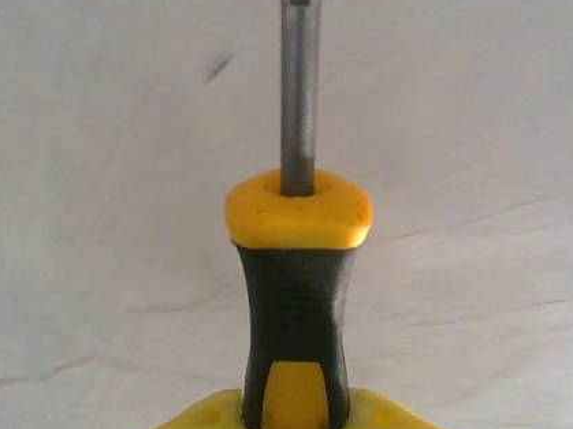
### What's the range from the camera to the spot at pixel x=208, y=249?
105 millimeters

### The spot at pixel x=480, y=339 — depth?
118 millimeters

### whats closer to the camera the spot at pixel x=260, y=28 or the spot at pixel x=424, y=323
The spot at pixel x=260, y=28

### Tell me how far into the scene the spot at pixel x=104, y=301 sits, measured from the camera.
110 millimeters

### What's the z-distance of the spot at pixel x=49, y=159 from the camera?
96 millimeters

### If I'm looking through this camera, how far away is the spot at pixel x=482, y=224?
104 millimeters

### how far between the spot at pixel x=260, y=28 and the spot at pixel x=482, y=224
56 millimeters

